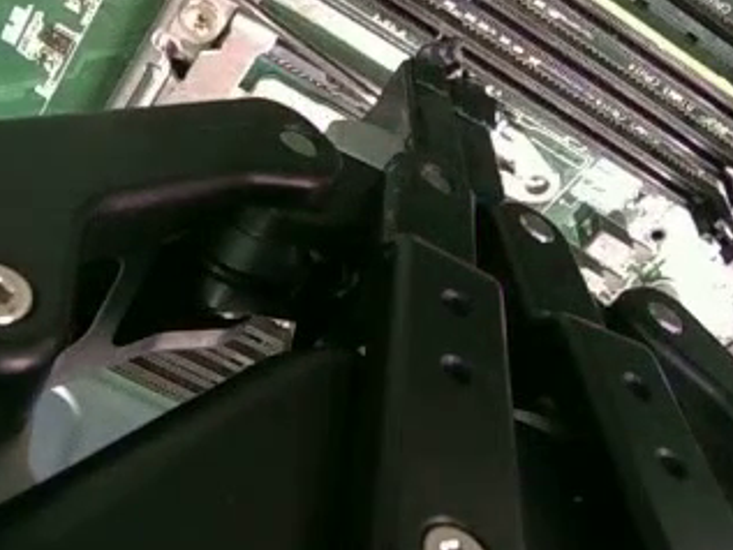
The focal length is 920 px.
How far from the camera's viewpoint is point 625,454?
8.6 centimetres

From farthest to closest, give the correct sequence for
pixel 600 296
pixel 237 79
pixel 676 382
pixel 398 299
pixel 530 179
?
pixel 600 296 > pixel 530 179 > pixel 237 79 > pixel 676 382 > pixel 398 299

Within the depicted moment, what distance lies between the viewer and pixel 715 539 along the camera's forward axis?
0.081 metres

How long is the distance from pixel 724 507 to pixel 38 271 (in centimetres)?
6.4

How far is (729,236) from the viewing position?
19.4 cm

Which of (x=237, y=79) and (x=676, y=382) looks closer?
(x=676, y=382)

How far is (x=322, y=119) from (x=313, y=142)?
7.2 cm

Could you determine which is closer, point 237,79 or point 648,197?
point 237,79

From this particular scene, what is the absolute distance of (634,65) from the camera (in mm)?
185

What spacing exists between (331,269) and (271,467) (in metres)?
0.041

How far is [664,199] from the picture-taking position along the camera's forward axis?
20.7cm

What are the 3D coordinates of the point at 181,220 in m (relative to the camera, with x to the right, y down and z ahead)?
(-0.020, -0.006, 0.099)

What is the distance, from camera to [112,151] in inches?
3.72

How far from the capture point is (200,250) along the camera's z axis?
0.109 meters

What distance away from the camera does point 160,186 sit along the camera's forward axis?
9.4 cm

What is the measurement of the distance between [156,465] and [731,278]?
18.0cm

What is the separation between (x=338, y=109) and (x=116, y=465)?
5.06 inches

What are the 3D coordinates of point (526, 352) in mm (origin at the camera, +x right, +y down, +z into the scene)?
(19, 9, 108)

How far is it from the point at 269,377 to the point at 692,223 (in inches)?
5.96

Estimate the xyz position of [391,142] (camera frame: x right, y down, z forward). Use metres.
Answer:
(0.004, -0.020, 0.136)

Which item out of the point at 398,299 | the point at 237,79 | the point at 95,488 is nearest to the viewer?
the point at 95,488

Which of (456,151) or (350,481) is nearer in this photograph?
(350,481)

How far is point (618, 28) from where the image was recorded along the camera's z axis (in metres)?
0.178
